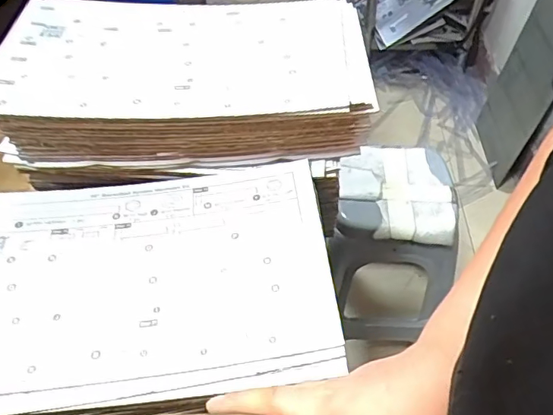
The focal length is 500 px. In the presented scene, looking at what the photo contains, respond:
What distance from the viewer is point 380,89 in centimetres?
236.2

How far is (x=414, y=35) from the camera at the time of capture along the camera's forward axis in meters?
2.209

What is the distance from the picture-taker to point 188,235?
548 mm

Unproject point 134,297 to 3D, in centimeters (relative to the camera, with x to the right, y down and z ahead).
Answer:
(-14.2, 9.0, 50.4)

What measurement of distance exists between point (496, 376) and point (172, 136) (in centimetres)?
47.2

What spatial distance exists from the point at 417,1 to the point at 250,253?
1.998m

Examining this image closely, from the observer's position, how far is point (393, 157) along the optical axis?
1.223 m

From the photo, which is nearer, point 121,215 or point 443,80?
point 121,215

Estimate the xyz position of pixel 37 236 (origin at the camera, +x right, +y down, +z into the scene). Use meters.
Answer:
(-0.260, 0.031, 0.557)

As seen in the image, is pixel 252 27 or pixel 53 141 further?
pixel 252 27

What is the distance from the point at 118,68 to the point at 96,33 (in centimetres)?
8.3

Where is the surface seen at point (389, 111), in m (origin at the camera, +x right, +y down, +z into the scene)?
(0.508, -0.431, 2.258)

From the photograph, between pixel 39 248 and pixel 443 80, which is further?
pixel 443 80

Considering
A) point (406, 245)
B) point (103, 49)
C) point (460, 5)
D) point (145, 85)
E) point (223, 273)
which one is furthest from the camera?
point (460, 5)

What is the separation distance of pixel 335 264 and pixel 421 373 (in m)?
0.879

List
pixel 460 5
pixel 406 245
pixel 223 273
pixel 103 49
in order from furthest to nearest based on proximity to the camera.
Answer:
pixel 460 5 > pixel 406 245 > pixel 103 49 > pixel 223 273

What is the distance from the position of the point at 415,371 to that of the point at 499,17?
90.33 inches

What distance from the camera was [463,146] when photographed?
2.041 meters

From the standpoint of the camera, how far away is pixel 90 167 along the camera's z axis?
62.2 centimetres

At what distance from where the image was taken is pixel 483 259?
1.048ft

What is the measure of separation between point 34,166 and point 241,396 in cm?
42.6

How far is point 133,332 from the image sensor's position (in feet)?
1.563

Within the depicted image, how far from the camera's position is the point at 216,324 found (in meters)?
0.474
